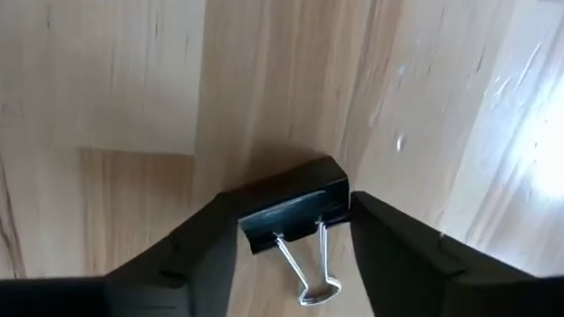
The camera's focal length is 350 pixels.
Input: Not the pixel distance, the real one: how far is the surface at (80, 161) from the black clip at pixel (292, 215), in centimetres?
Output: 6.1 centimetres
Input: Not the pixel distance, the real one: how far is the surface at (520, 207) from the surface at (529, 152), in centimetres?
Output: 2.2 centimetres
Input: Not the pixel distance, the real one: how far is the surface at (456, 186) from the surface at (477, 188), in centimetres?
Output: 0.9 centimetres
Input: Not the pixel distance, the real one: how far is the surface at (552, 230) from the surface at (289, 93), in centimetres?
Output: 12.0 centimetres
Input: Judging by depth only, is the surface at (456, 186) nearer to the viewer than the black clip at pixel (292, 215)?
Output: no
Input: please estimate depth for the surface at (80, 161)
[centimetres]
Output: 9.4 centimetres
